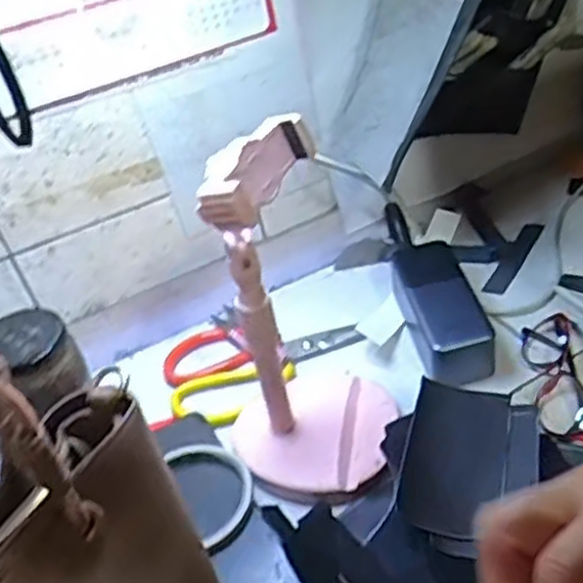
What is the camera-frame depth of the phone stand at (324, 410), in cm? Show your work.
Edge pixels: (229, 142), (338, 496)
Physical size across the line of sight ≈ 24.4 cm
Size in the image = √((338 − 229)² + (496 − 142)²) = 370 px
Focal length ≈ 780 px
Depth = focal length × physical size ÷ size in the image = 780 × 24.4 ÷ 370 = 51.4 cm
